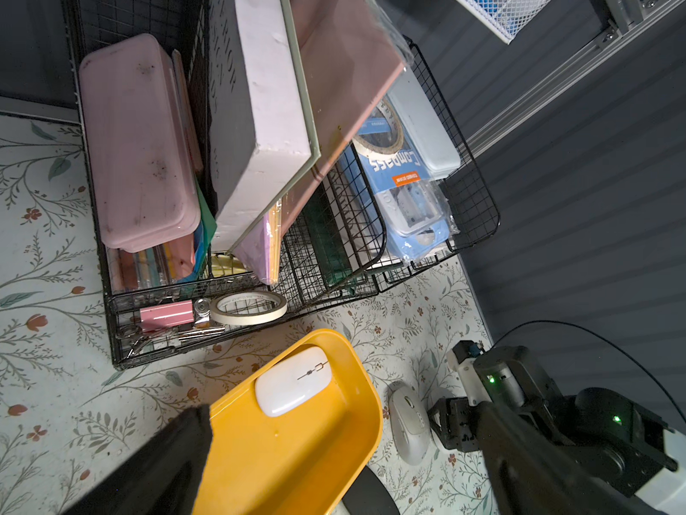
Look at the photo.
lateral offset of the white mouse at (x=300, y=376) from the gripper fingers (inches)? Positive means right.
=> -2.1
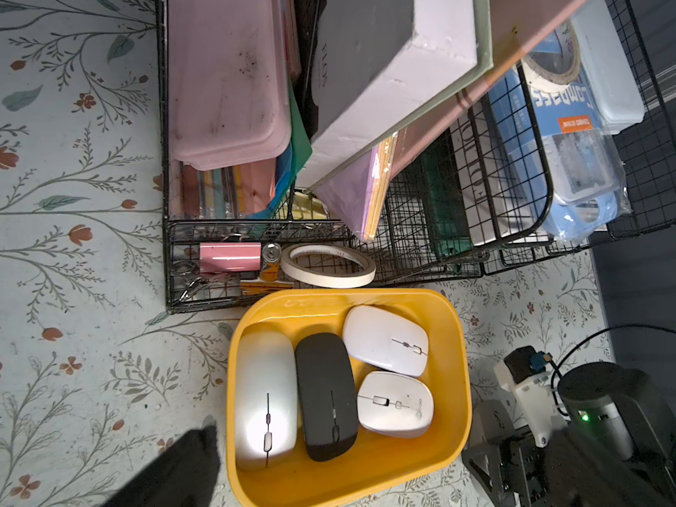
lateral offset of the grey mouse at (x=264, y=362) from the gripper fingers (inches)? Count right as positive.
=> -3.9
